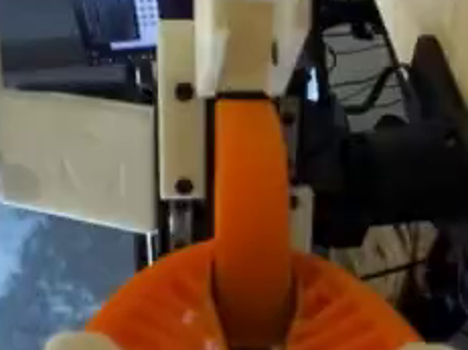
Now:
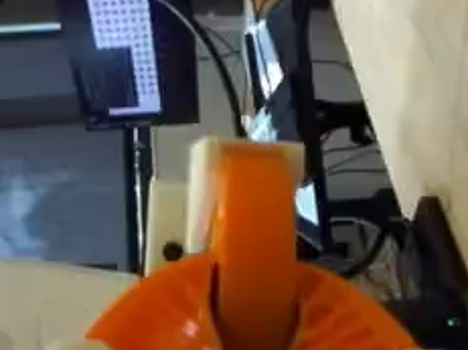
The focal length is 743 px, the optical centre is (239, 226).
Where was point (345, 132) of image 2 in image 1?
[347, 30]
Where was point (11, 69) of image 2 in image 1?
[10, 14]
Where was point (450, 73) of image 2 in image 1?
out of view
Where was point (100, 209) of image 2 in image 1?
hidden
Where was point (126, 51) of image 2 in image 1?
out of view
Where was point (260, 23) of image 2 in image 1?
out of view
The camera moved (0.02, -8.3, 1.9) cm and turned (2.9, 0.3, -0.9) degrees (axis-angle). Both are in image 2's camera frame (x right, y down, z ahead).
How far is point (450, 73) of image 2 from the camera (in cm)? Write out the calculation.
In image 1: out of view, so can't triangulate
Depth by eye ≈ 46.0 cm
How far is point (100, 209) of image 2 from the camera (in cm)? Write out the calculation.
In image 1: hidden, so can't triangulate
Depth by eye ≈ 267.2 cm
